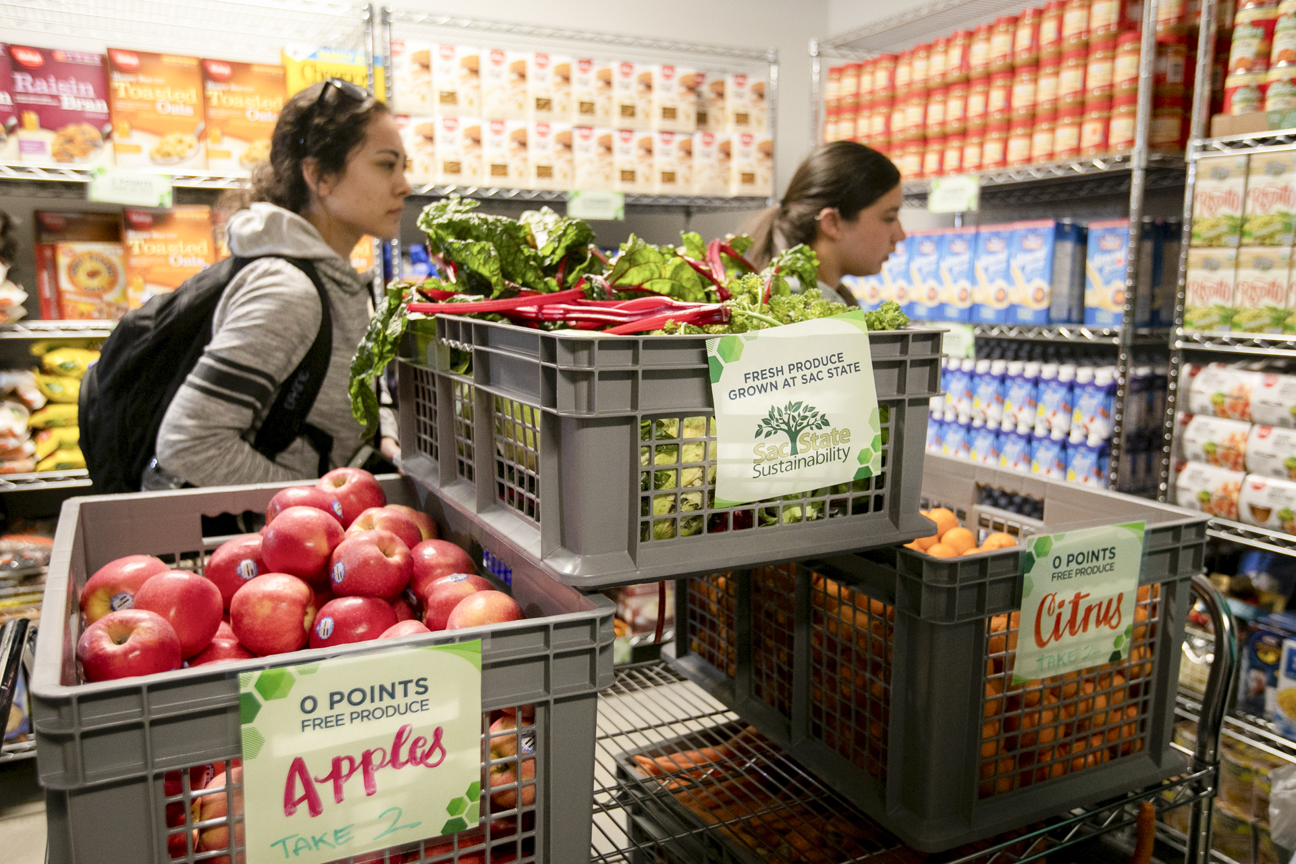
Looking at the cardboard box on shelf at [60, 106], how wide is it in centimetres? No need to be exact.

It's about 21 cm across.

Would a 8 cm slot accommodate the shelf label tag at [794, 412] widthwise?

No.

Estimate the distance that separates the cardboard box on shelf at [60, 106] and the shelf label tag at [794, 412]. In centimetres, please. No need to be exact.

Roughly 225 cm.

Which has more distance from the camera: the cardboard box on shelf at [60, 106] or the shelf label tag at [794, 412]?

The cardboard box on shelf is more distant.

